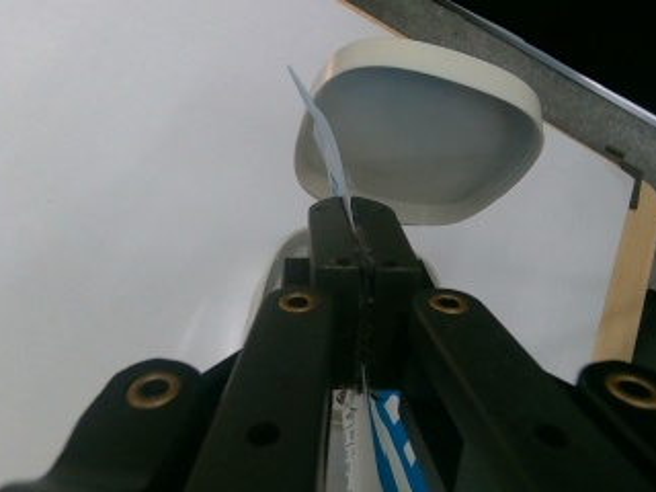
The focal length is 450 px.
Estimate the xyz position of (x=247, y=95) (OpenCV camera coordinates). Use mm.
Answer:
(-59, -109, 320)

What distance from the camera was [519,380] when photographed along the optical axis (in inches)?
2.43

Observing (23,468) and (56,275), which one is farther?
(56,275)

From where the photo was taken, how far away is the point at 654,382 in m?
0.07

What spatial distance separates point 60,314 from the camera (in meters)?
0.24

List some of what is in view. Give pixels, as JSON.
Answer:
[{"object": "pouch", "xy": [324, 144]}]

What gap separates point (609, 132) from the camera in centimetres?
136.0

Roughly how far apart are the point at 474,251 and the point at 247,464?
0.29 m

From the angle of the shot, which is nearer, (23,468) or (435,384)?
(435,384)

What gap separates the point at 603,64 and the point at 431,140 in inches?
53.26

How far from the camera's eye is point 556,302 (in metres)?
0.32

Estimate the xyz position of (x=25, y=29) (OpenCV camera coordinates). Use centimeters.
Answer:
(-20.8, -14.9, 29.8)

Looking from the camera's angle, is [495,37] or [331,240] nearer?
[331,240]

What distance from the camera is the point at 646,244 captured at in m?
0.37

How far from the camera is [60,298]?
243 mm

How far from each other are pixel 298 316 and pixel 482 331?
0.03 meters

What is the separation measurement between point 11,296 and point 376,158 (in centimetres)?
21.3

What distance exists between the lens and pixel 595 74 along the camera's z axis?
124.6 centimetres
